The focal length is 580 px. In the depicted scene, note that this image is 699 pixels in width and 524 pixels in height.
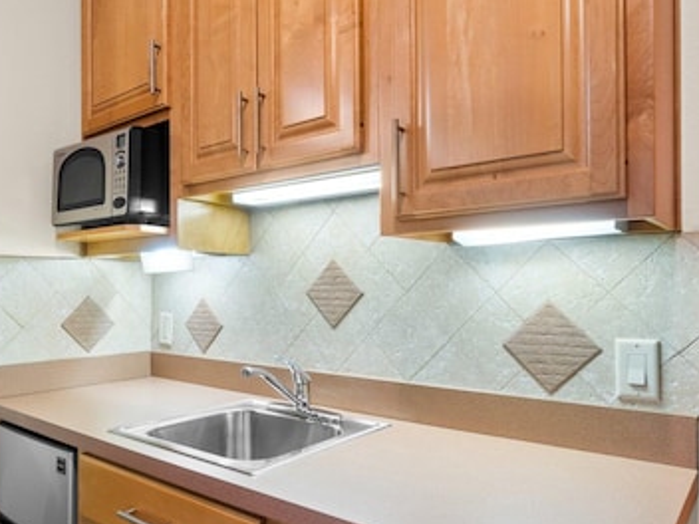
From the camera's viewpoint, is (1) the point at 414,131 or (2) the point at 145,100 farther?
(2) the point at 145,100

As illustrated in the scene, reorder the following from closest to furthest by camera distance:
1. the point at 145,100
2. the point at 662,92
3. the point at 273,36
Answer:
the point at 662,92 < the point at 273,36 < the point at 145,100

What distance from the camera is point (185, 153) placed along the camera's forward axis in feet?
5.24

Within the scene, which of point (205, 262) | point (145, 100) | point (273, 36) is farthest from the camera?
point (205, 262)

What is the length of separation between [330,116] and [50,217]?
3.87 ft

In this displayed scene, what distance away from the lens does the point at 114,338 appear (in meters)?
2.05

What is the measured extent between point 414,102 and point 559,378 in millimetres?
675

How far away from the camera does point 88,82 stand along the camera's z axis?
6.42ft

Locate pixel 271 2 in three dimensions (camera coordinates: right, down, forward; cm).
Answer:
(-20, -63, 142)

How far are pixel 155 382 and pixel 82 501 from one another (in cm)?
73

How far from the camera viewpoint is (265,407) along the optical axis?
5.48 ft

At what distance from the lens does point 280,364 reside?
69.1 inches

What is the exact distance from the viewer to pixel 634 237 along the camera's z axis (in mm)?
1241

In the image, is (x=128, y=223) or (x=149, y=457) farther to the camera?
(x=128, y=223)

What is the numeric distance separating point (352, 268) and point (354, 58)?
590mm

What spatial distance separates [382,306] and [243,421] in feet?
1.74

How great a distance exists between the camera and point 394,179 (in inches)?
47.7

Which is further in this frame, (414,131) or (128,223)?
(128,223)

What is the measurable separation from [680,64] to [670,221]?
12.7 inches

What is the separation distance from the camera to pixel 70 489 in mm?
1362

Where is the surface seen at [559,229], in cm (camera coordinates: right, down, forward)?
(42, -6, 122)

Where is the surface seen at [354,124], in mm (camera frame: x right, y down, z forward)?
(4, -299, 1279)

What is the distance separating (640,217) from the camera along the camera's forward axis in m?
1.00
